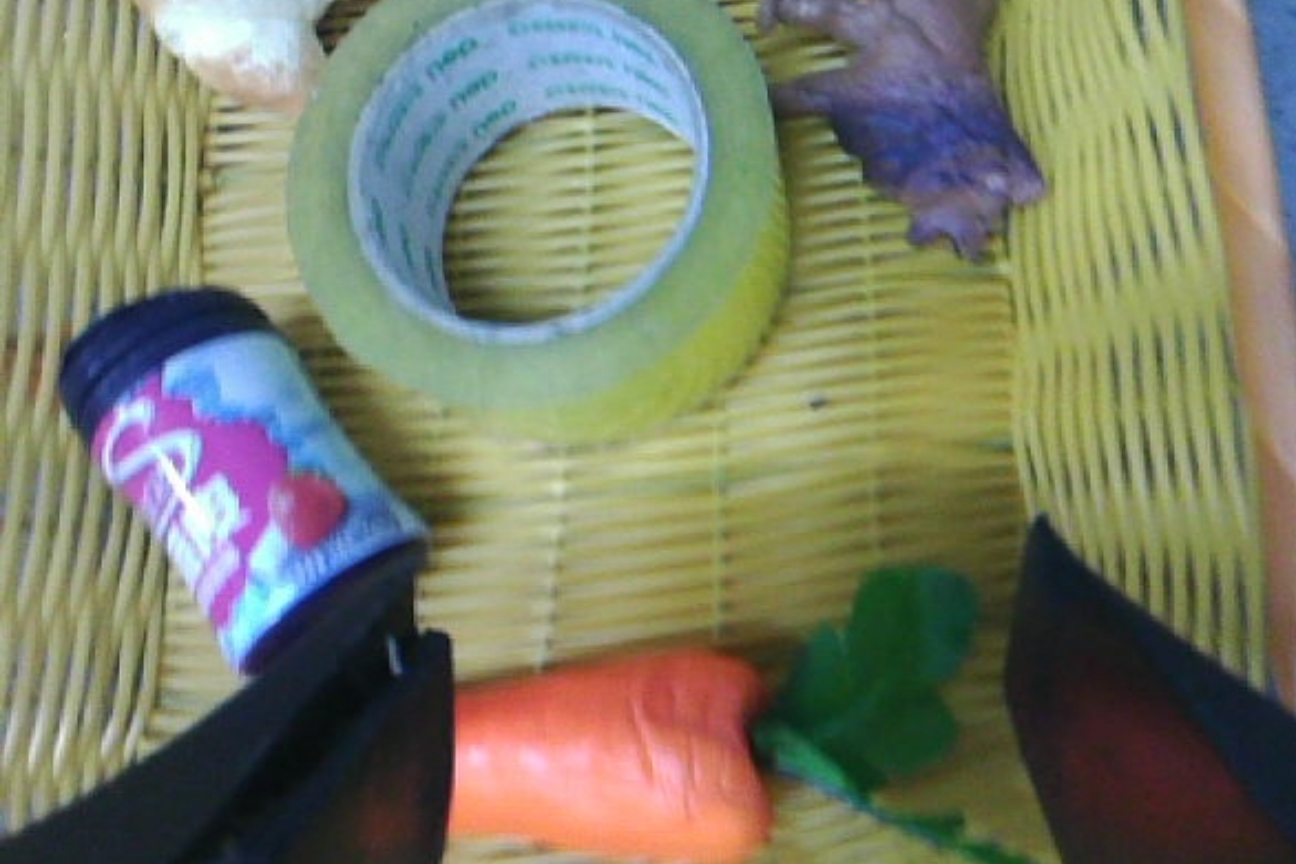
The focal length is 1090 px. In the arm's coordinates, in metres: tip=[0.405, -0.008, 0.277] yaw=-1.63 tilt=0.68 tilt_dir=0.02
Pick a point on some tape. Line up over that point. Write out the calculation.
Tape: pixel (514, 32)
Going straight down, the gripper lands at: (765, 675)
Gap right in the picture ≈ -0.055 m
Gap up in the picture ≈ 0.149 m
Picture right, in the arm's axes = (cos(yaw), sin(yaw)) = (cos(-1.63), sin(-1.63)) = (-0.059, -0.998)
Picture up, in the arm's axes = (-sin(yaw), cos(yaw)) = (0.998, -0.059)
Move = gap right · picture right + gap up · picture up = -0.055 · (-0.059, -0.998) + 0.149 · (0.998, -0.059) = (0.152, 0.046) m
Goal = tip + move = (0.405, -0.008) + (0.152, 0.046) = (0.557, 0.038) m
Length of the move = √(0.152² + 0.046²) = 0.159 m
Lined up before the move (within 0.02 m)? 0.159 ≥ 0.02, so no
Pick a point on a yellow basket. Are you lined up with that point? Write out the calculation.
Yellow basket: pixel (1102, 378)
Going straight down, the gripper lands at: (765, 675)
Gap right in the picture ≈ 0.077 m
Gap up in the picture ≈ 0.063 m
Picture right, in the arm's axes = (cos(yaw), sin(yaw)) = (cos(-1.63), sin(-1.63)) = (-0.059, -0.998)
Picture up, in the arm's axes = (-sin(yaw), cos(yaw)) = (0.998, -0.059)
Move = gap right · picture right + gap up · picture up = 0.077 · (-0.059, -0.998) + 0.063 · (0.998, -0.059) = (0.058, -0.081) m
Goal = tip + move = (0.405, -0.008) + (0.058, -0.081) = (0.463, -0.089) m
Length of the move = √(0.058² + (-0.081)²) = 0.100 m
Lined up (within 0.02 m)? 0.100 ≥ 0.02, so no
